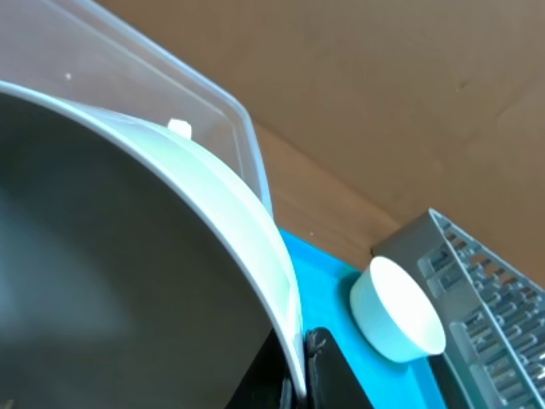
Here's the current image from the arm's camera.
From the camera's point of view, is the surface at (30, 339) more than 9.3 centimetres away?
Yes
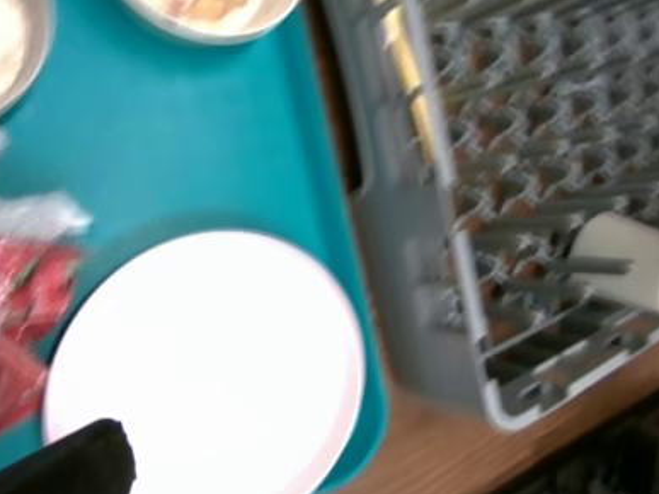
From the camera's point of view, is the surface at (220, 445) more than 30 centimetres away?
Yes
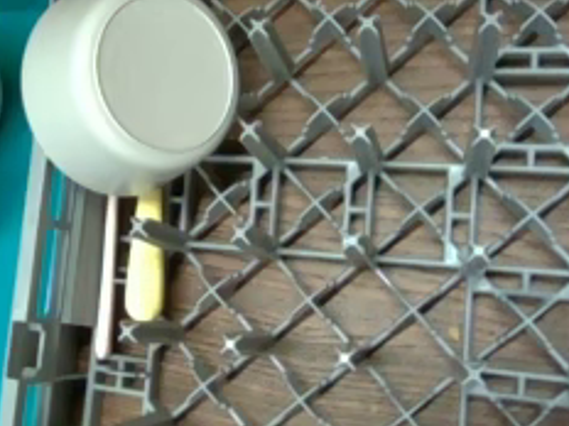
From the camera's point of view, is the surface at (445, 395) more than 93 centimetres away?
No
